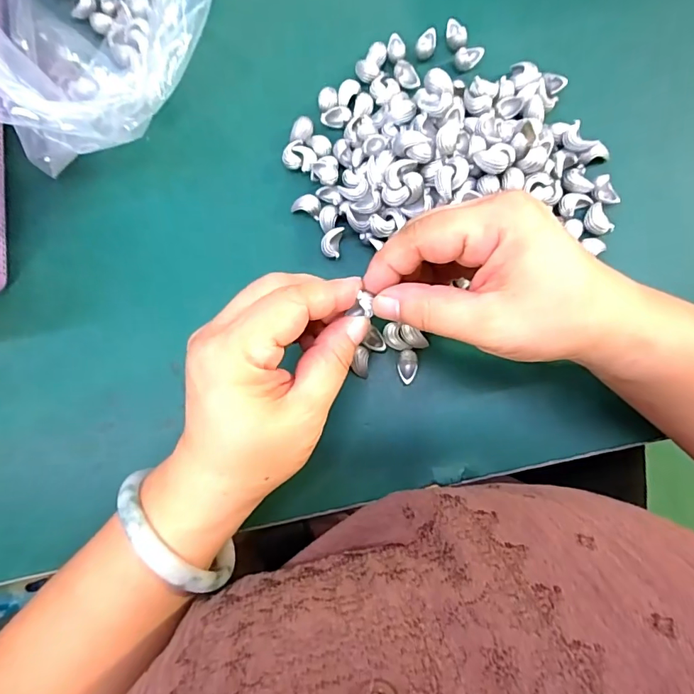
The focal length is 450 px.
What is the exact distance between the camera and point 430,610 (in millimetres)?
161

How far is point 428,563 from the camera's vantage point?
0.176 meters

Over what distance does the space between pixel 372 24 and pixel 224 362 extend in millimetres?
282

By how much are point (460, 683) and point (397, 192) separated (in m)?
0.233

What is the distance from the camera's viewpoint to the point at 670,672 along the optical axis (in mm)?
129

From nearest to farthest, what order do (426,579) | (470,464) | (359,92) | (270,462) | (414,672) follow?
(414,672) → (426,579) → (270,462) → (470,464) → (359,92)

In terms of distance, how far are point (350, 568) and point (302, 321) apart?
106 mm

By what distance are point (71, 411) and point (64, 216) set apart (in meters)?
0.136

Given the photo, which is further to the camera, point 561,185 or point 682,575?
point 561,185

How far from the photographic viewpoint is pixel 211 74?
0.317m

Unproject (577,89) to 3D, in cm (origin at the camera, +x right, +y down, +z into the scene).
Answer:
(15.2, -17.0, 29.8)

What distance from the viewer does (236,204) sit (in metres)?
0.308

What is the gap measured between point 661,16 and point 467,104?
0.148 metres

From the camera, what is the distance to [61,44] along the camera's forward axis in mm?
320

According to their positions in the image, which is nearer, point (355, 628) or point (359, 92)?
point (355, 628)

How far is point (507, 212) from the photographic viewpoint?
179 mm

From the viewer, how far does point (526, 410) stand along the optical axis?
0.272m

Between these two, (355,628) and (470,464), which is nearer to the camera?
(355,628)

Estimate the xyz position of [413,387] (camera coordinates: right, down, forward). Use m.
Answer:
(0.041, 0.025, 0.279)

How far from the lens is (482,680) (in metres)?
0.141

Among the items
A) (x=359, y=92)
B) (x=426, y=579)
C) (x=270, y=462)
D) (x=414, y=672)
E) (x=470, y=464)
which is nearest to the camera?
(x=414, y=672)

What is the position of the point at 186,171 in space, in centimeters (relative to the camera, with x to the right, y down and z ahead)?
(-11.1, -12.1, 31.2)

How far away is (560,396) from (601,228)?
103 millimetres
